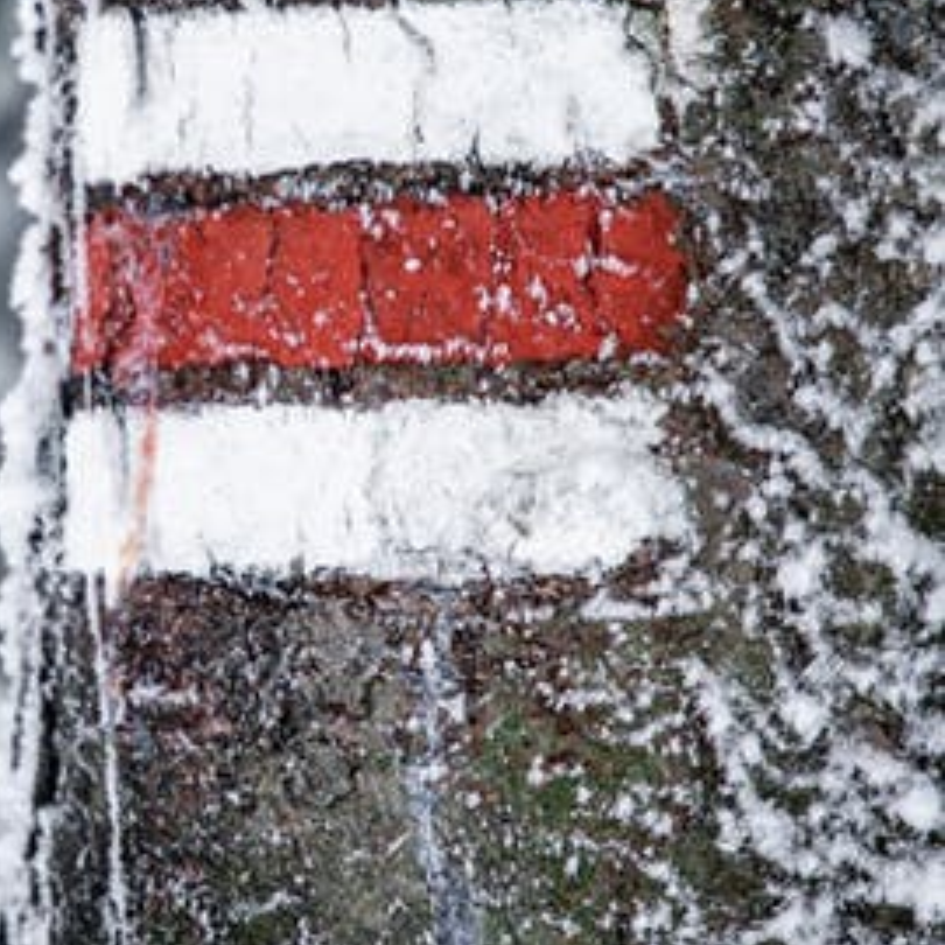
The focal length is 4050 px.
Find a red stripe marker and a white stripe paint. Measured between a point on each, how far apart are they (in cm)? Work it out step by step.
Red stripe marker: pixel (383, 285), depth ≈ 66.6 cm
White stripe paint: pixel (372, 488), depth ≈ 66.8 cm
Difference in the image plane ≈ 3.3 cm
Depth difference = 66.8 − 66.6 = 0.2 cm
Distance = √(difference in the image plane² + depth difference²) = √(3.3² + 0.2²) = 3.3 cm
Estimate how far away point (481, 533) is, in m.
0.663
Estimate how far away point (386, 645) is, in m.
0.668
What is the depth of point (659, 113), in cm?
65.6
